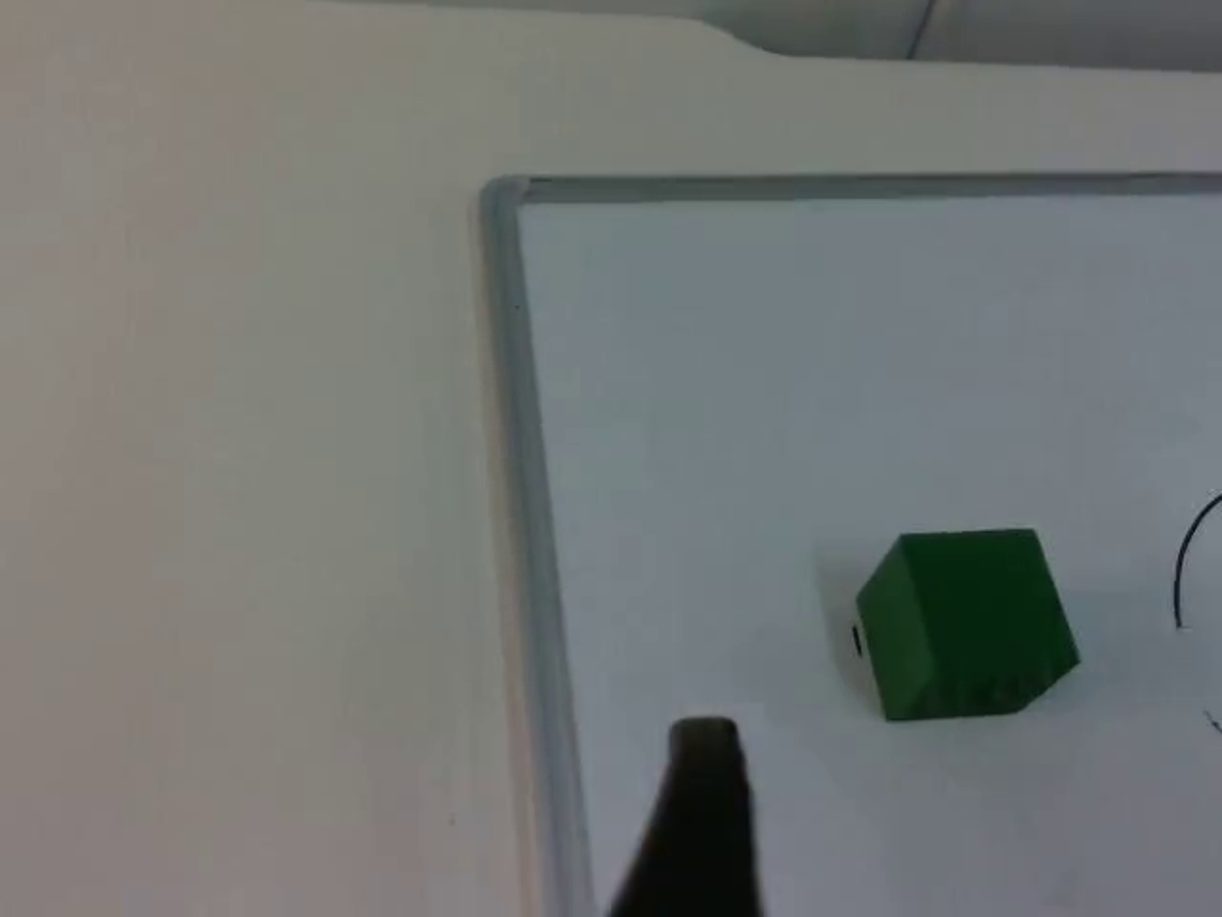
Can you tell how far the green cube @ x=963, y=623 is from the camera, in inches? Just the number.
14.8
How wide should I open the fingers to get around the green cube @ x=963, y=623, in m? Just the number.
0.073
